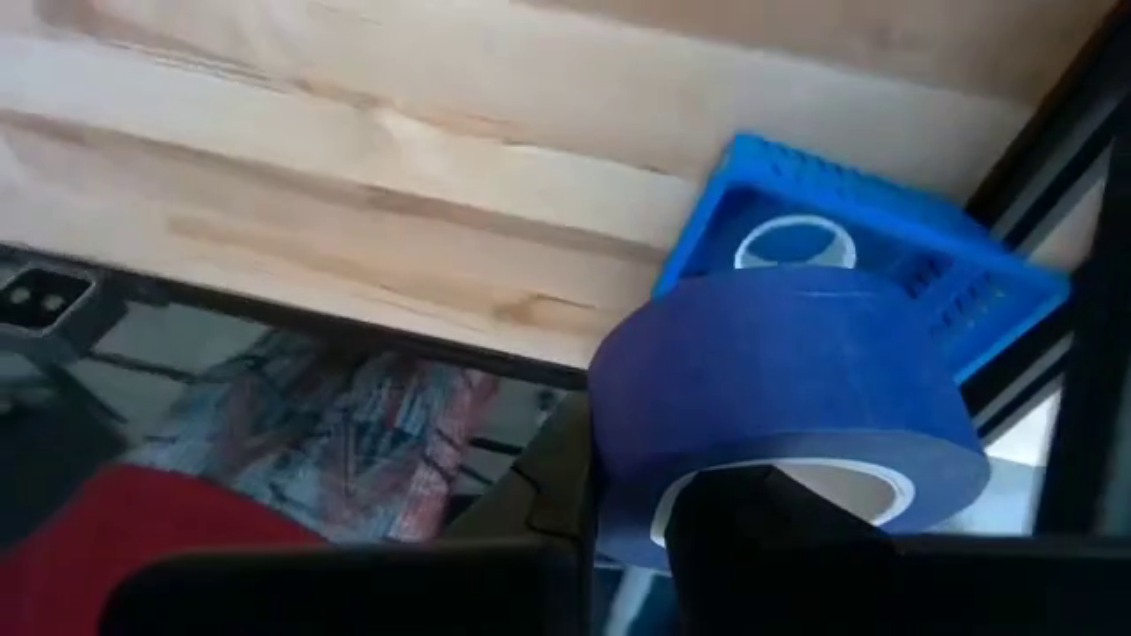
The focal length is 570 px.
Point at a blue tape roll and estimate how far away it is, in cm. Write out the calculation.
Position in the image: (771, 368)
Opposite edges: (597, 436), (951, 381)
Apparent size = √((951 - 597)² + (436 - 381)²) = 358 px
Real size ≈ 5.2 cm
Distance = focal length · real size / apparent size = 570 · 5.2 / 358 = 8.3 cm
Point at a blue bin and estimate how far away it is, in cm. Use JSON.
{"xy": [983, 294], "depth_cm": 20.0}
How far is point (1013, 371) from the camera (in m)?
0.247
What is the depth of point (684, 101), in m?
0.208
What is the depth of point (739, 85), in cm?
20.0
